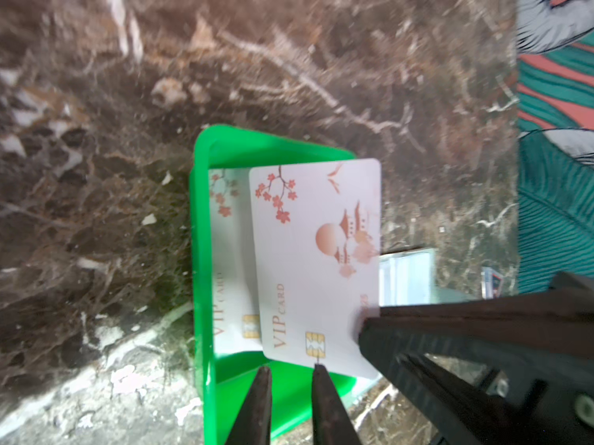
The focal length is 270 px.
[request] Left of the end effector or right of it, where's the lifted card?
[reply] It's right for the lifted card.
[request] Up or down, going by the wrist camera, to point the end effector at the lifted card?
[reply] I'd say up.
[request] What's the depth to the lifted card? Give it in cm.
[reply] About 11.1 centimeters.
